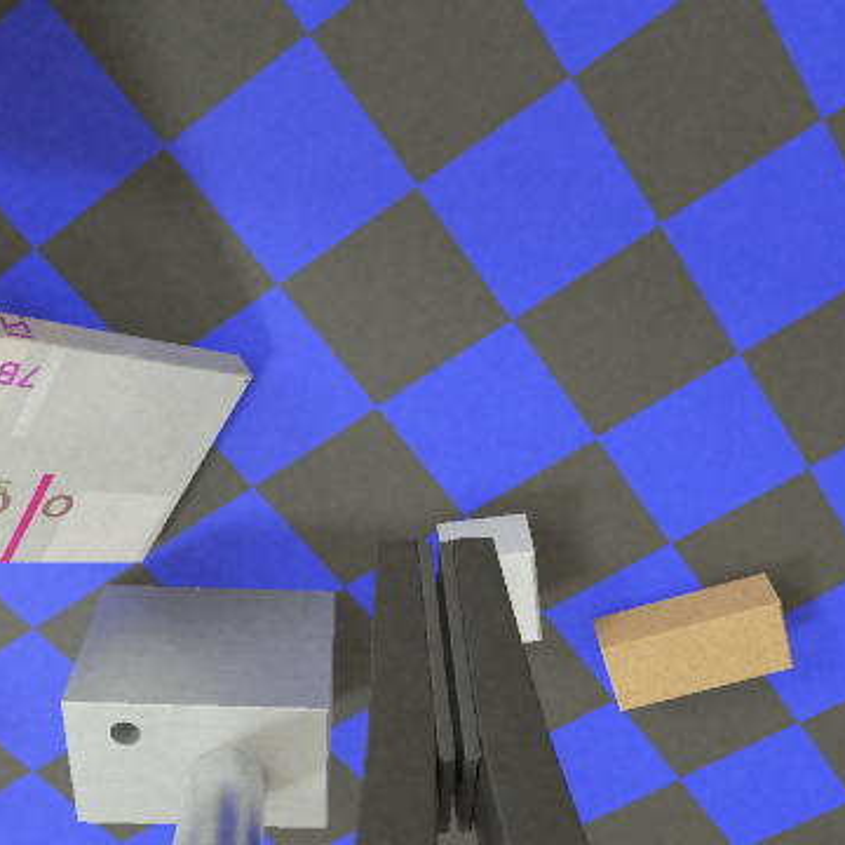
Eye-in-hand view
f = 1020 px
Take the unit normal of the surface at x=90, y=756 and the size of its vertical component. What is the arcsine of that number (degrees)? About 90 deg
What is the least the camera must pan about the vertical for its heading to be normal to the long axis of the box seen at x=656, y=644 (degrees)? About 18 deg
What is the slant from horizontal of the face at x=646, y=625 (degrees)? About 88 deg
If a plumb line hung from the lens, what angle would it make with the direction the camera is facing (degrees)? About 28 deg
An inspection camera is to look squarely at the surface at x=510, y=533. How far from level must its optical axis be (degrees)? About 0 deg
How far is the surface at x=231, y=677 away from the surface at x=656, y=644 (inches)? About 5 in
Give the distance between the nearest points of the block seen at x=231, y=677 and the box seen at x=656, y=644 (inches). About 3 in
